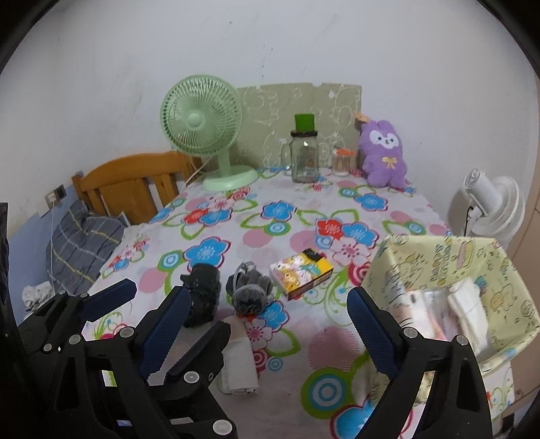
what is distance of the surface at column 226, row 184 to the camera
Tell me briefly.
Close to 0.564 m.
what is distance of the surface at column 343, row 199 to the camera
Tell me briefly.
Close to 0.462 m.
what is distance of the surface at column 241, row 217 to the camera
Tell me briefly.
Close to 0.435 m.
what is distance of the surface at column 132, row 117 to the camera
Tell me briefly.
Close to 0.627 m.
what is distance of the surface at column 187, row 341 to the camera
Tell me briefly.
Close to 0.214 m.
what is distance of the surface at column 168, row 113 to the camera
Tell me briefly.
Close to 0.413 m.
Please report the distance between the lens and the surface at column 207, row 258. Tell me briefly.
Maybe 0.338 m.
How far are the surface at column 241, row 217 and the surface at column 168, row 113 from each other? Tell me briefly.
Best guess: 0.327 m.
